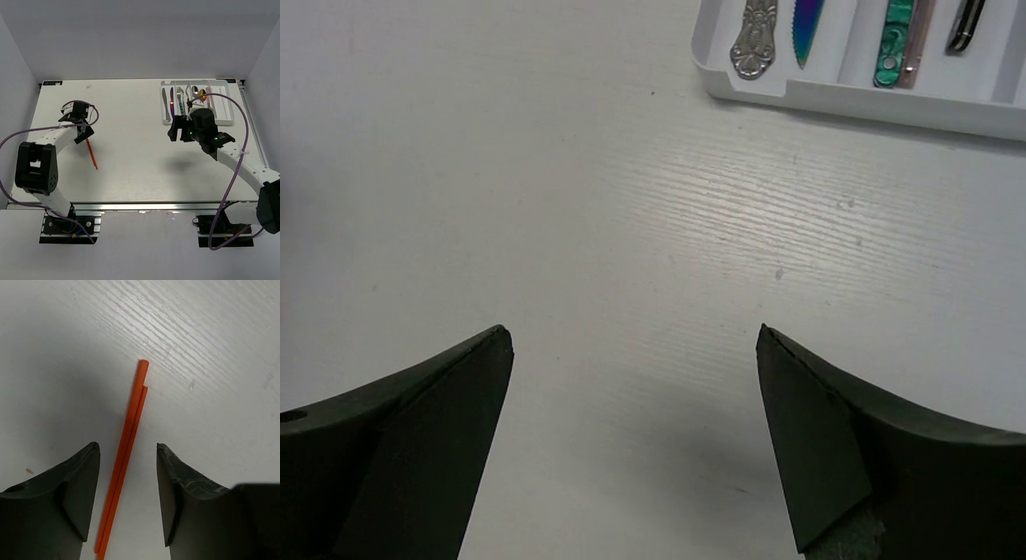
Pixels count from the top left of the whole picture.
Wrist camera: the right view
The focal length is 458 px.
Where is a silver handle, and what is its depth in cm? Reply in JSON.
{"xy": [756, 35], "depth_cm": 27.0}
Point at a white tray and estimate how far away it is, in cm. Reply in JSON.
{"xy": [863, 99], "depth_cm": 23.4}
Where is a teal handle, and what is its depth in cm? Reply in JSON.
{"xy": [894, 47], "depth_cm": 24.5}
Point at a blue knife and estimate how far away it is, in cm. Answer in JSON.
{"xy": [808, 23], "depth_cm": 26.1}
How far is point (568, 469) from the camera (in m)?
0.299
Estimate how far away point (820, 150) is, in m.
0.262
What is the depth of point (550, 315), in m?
0.305
